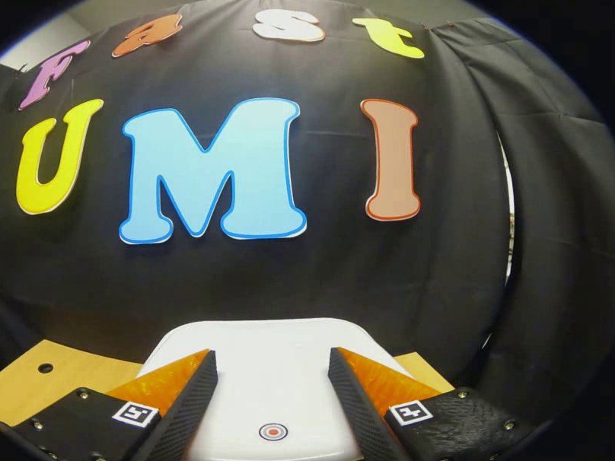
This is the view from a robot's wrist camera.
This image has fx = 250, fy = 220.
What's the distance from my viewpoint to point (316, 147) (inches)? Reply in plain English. About 16.5 in from the camera.
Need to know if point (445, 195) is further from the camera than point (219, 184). Yes.
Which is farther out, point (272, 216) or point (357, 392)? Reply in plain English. Point (272, 216) is the farther one.
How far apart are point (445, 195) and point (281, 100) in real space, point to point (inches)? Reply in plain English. Roughly 17.7 in.
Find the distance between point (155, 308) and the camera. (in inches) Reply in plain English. Somewhere near 15.1 in.
